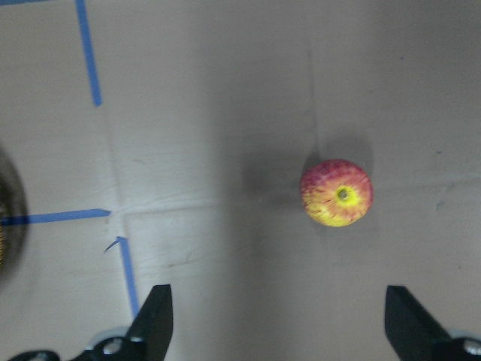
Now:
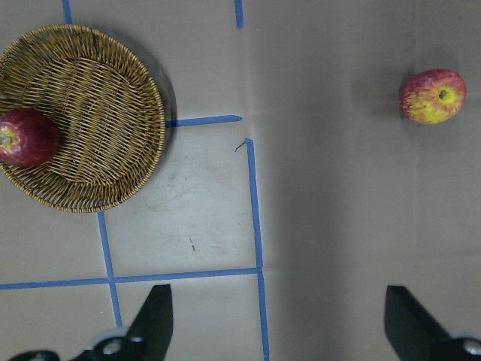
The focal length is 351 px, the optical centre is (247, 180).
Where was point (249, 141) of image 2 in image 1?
[123, 240]
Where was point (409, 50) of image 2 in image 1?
[310, 130]
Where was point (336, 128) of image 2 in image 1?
[228, 223]
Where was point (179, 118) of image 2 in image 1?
[31, 213]
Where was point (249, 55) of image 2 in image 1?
[114, 138]
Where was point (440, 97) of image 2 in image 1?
[340, 198]
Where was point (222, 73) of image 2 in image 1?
[82, 159]
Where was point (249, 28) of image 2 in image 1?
[112, 105]
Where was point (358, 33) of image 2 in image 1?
[247, 111]
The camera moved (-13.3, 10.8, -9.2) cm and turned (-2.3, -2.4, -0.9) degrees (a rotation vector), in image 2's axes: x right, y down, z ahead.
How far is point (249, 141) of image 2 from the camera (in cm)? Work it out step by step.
In image 1: (123, 240)
Lens distortion: small
With the camera's turn undone = (123, 240) rotated by (2.3, 2.4, 0.9) degrees = (139, 223)
Parallax in x = 139 - 249 = -110 px
Pixels from centre = 139 - 247 = -108 px
Depth = (focal length · move right - pixels from centre · move ahead) / parallax = (351 · (-13.3) - (-108) · (-9.2)) / (-110) = (-4668.3 - 993.6) / (-110) = -5661.9 / (-110) = 51.5 cm
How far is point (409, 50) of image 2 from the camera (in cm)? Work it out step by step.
In image 1: (310, 130)
Lens distortion: small
With the camera's turn undone = (310, 130) rotated by (2.3, 2.4, 0.9) degrees = (327, 116)
Parallax in x = 327 - 409 = -82 px
Pixels from centre = 327 - 247 = 80 px
Depth = (focal length · move right - pixels from centre · move ahead) / parallax = (351 · (-13.3) - 80 · (-9.2)) / (-82) = (-4668.3 - (-736)) / (-82) = -3932.3 / (-82) = 48.0 cm
